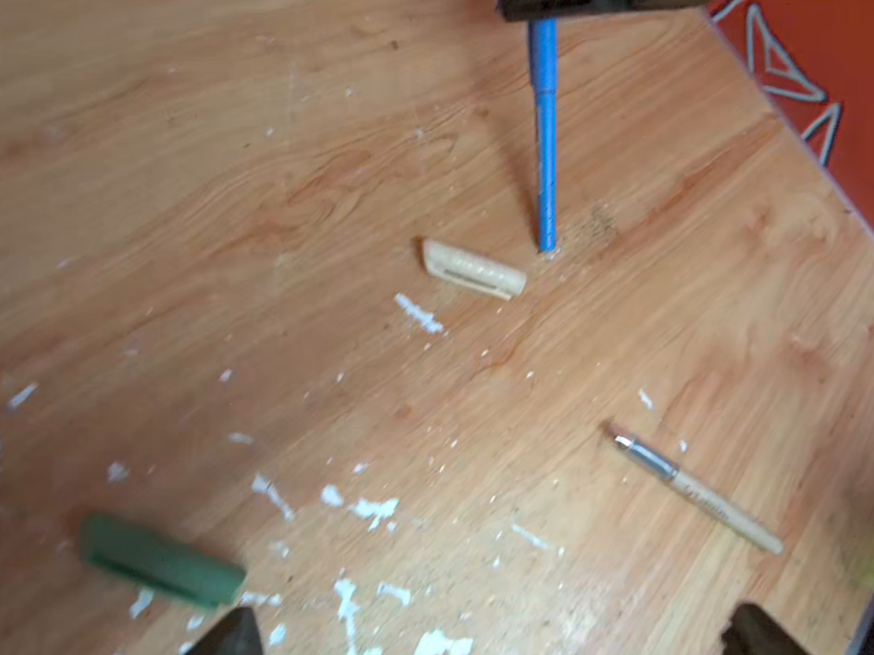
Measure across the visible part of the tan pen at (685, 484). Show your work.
True span ≈ 12.6 cm
Opposite edges: (606, 428), (781, 552)
Span in the image = √((781 - 606)² + (552 - 428)²) = 214 px
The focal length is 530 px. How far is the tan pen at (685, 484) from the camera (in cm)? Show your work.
Distance from the camera = focal length · true span / span in the image = 530 · 12.6 / 214 = 31.2 cm
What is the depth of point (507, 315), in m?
0.291
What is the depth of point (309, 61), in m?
0.292
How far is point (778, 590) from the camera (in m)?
0.304
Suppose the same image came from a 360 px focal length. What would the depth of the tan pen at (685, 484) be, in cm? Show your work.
Distance from the camera = focal length · true span / span in the image = 360 · 12.6 / 214 = 21.2 cm
